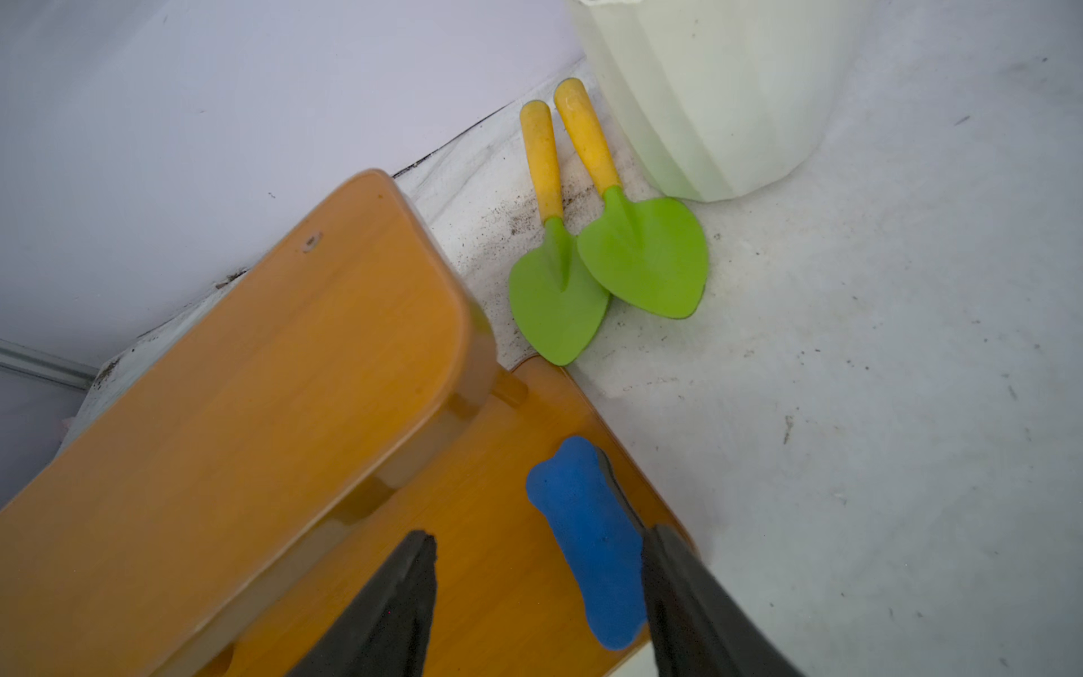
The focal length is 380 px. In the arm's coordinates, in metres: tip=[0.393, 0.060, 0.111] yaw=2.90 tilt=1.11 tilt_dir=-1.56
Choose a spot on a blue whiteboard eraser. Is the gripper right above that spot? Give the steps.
Blue whiteboard eraser: pixel (591, 540)
Where the gripper would land: (615, 566)
Gap right in the image ≈ -0.008 m
Gap up in the image ≈ 0.009 m
Image right, in the arm's axes = (cos(yaw), sin(yaw)) = (cos(2.90), sin(2.90)) = (-0.971, 0.239)
Image up, in the arm's axes = (-sin(yaw), cos(yaw)) = (-0.239, -0.971)
Move = gap right × image right + gap up × image up = -0.008 × (-0.971, 0.239) + 0.009 × (-0.239, -0.971) = (0.006, -0.011) m
New position = tip + move = (0.393, 0.060) + (0.006, -0.011) = (0.399, 0.049) m
Length of the move = √(0.006² + (-0.011)²) = 0.013 m
Lined up (within 0.02 m)? 0.013 < 0.02, so yes
